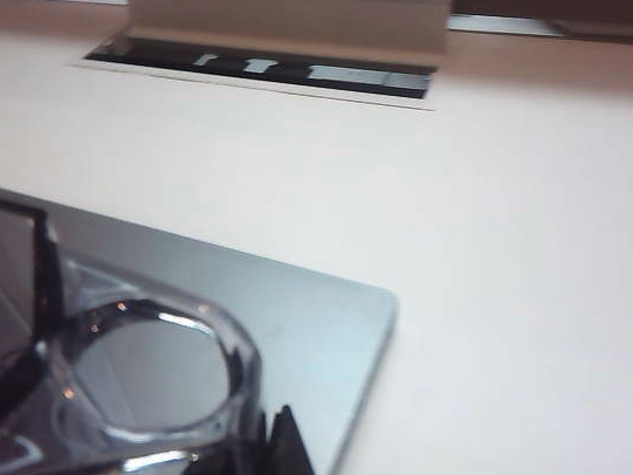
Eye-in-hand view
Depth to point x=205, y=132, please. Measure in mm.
453mm.
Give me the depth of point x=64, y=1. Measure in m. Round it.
0.71m.
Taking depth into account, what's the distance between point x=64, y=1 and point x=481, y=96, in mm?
582mm.
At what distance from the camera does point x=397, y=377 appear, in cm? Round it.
27cm.
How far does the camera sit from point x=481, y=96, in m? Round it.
0.46m.
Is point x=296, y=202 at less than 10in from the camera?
No.
